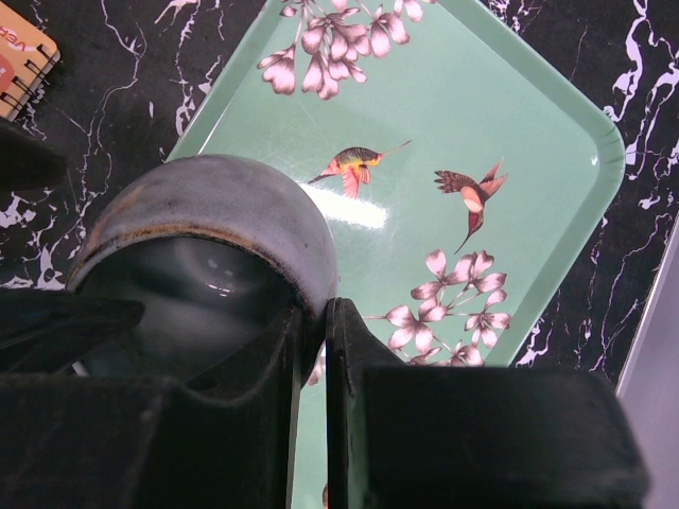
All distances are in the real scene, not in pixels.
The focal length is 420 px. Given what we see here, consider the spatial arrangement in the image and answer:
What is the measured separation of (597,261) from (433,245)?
16.5 centimetres

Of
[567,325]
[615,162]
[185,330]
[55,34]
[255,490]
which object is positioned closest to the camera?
[255,490]

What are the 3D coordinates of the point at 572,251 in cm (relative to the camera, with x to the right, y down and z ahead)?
(19.6, -0.6, 35.0)

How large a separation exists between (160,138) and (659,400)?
0.50 meters

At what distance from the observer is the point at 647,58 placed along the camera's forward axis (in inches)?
14.08

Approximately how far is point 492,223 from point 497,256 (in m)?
0.03

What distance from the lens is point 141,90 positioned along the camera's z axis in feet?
0.92

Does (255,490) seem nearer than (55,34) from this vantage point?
Yes

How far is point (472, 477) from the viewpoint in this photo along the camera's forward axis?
0.03 metres

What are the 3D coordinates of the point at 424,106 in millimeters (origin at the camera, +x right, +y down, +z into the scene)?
(65, -116, 318)

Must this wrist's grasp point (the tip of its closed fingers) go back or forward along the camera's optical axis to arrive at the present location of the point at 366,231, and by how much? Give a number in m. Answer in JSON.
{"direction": "forward", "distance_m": 0.172}

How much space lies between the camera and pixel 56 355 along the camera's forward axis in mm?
119

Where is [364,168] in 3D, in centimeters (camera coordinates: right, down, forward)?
(1.8, -6.8, 31.4)

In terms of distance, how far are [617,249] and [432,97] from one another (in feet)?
0.74

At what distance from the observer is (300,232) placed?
0.14m

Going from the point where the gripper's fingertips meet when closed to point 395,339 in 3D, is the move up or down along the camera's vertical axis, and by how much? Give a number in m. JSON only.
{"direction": "down", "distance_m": 0.049}

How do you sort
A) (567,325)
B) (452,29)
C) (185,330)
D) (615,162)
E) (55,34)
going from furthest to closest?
1. (567,325)
2. (615,162)
3. (452,29)
4. (55,34)
5. (185,330)

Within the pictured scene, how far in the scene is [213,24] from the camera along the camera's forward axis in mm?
284

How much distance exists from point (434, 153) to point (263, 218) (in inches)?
8.91

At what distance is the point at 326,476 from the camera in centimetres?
34.2

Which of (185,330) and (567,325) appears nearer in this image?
(185,330)

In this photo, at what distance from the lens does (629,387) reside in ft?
1.32

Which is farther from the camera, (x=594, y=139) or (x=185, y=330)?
(x=594, y=139)

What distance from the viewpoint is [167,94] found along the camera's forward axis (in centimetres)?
28.4

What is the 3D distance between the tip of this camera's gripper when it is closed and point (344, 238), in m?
0.17

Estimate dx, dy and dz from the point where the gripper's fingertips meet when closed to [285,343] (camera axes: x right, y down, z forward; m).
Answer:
(-0.005, 0.003, -0.050)

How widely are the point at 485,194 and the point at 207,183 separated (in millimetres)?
261
